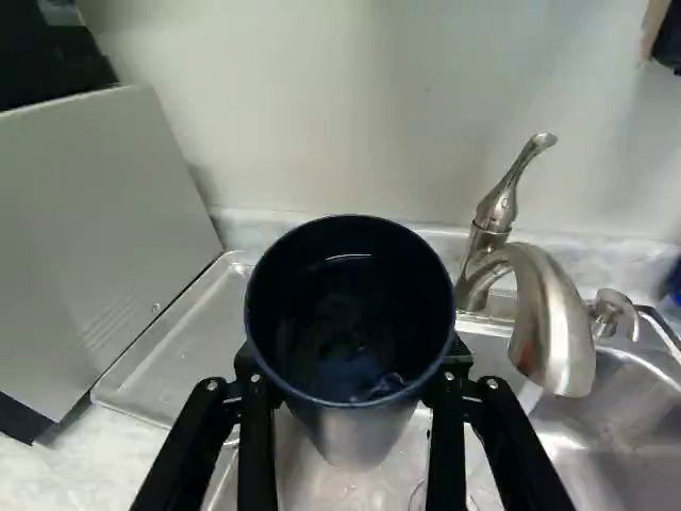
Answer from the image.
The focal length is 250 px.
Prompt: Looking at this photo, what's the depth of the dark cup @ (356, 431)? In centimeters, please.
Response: I'd say 11 cm.

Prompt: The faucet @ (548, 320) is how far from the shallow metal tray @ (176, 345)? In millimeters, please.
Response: I'd say 471 mm.

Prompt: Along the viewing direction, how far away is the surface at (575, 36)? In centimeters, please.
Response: That's 28 cm.

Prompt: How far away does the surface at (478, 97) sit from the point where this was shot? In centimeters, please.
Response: Roughly 34 cm.

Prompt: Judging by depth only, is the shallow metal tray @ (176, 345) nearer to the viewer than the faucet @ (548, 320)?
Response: no

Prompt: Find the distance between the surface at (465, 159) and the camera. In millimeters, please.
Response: It's about 388 mm away.

